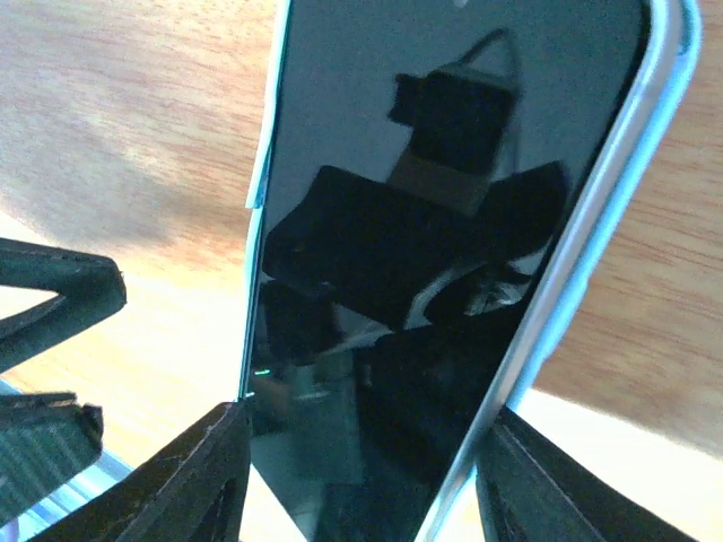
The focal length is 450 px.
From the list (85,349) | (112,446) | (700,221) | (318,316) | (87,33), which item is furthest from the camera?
(112,446)

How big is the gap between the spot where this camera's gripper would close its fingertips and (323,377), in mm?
23

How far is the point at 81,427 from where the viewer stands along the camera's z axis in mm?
82

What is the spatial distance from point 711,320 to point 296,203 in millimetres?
89

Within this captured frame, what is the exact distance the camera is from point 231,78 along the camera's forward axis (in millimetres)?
115

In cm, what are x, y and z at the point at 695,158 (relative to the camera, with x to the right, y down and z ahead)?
(5.9, -1.9, 7.7)

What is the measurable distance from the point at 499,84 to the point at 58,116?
5.90 inches

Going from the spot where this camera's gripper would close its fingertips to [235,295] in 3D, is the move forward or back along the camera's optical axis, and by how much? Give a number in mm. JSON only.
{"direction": "forward", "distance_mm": 46}

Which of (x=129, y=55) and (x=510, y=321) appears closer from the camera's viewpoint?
(x=510, y=321)

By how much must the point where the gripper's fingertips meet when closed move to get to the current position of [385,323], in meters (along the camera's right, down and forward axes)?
(0.006, -0.021, 0.005)

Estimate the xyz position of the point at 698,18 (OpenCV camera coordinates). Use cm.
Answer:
(5.4, -4.0, 7.0)

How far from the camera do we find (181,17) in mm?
115

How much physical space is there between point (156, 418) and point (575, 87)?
0.636ft

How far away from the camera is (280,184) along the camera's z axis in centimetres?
10.8

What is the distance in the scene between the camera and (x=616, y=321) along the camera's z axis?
0.092 metres

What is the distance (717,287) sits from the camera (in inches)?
3.22

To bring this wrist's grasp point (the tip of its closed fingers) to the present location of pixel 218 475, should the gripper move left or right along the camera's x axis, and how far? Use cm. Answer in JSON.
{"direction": "left", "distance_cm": 2.5}

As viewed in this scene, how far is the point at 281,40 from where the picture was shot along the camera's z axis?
9.8 cm

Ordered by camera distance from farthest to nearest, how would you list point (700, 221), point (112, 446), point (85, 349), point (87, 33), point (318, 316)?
point (112, 446)
point (85, 349)
point (87, 33)
point (318, 316)
point (700, 221)

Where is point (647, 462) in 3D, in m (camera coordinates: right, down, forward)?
(0.065, 0.044, 0.099)

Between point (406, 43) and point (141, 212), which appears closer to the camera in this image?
point (406, 43)

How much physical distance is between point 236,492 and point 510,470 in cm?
5.4

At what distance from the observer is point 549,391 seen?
0.104m

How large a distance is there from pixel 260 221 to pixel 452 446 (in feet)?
0.233

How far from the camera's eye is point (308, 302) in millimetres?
112

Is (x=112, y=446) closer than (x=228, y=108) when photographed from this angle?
No
